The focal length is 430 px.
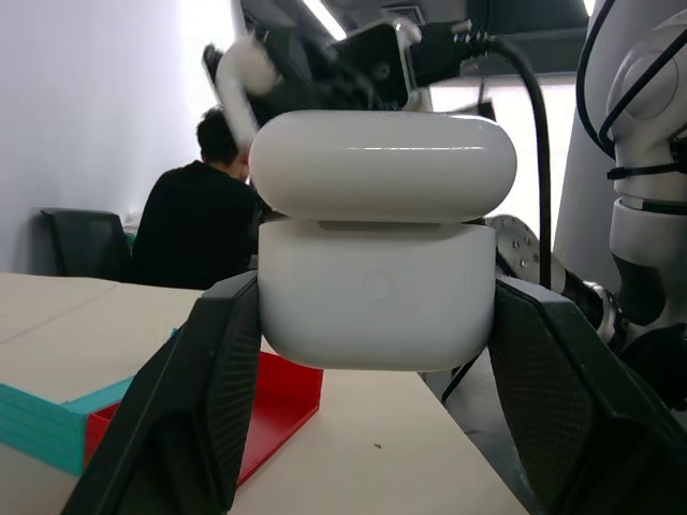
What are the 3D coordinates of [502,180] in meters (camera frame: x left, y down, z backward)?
(-0.030, -0.014, -0.078)

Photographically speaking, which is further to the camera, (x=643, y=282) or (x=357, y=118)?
(x=643, y=282)

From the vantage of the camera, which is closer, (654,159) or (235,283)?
(235,283)

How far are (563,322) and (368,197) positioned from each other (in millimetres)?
40

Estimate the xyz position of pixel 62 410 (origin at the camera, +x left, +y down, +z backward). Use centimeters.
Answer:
(14.7, 8.0, -22.1)

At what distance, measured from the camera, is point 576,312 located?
7.3cm

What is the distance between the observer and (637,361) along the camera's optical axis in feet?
0.986

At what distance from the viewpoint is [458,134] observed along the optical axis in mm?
77

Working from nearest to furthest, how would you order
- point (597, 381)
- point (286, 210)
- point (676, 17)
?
point (597, 381), point (286, 210), point (676, 17)

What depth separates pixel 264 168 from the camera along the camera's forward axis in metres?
0.079

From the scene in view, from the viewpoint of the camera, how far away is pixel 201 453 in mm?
62

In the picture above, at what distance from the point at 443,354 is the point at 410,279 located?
0.016 meters

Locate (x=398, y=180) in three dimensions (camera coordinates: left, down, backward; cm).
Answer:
(-1.0, -1.4, -7.7)

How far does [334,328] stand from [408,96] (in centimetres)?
16.0

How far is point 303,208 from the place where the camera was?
82mm

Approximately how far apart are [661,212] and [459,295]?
277 mm

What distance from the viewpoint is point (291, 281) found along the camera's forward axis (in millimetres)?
87

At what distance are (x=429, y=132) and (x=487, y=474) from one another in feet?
0.946

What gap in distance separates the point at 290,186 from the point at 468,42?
0.165m

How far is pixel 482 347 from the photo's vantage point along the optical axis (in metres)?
0.088

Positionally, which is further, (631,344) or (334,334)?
(631,344)

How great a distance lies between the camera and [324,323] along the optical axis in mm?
86

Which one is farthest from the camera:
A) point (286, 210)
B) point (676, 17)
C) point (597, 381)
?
point (676, 17)
